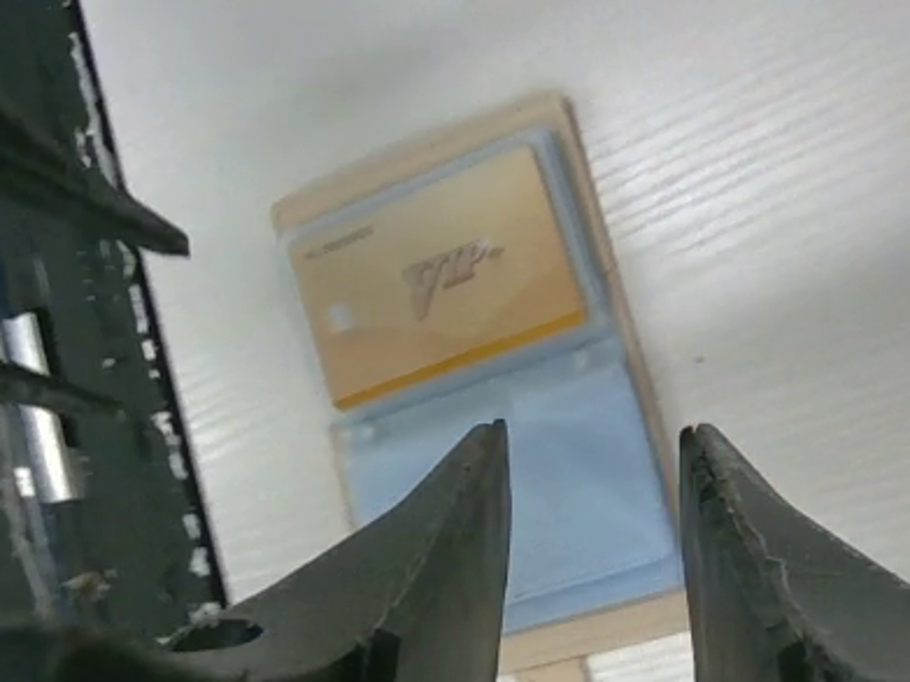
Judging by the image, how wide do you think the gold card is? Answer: Approx. 0.053m.
